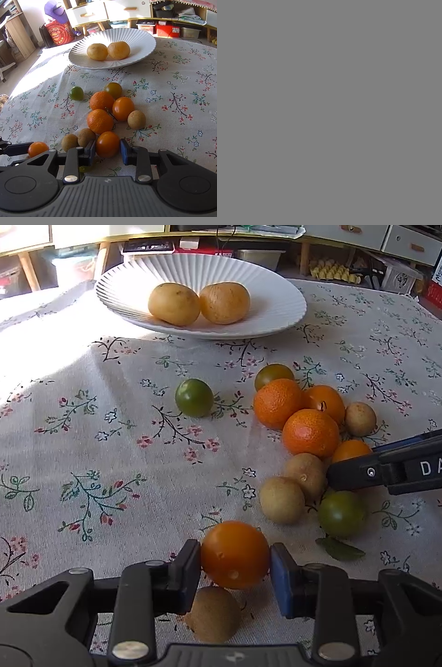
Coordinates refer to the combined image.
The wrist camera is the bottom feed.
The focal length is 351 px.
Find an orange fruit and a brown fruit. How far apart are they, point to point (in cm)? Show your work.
Orange fruit: pixel (234, 553), depth: about 14.0 cm
Brown fruit: pixel (213, 613), depth: about 14.1 cm
Offset in the image plane: about 2.9 cm
Depth offset = 14.1 - 14.0 = 0.1 cm
Total distance = sqrt(offset in the image plane^2 + depth offset^2) = sqrt(2.9^2 + 0.1^2) = 2.9 cm
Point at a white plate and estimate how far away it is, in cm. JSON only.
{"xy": [269, 303], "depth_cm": 33.4}
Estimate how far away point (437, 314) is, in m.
1.473
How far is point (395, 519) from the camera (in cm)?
21.2
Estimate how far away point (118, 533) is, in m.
0.177
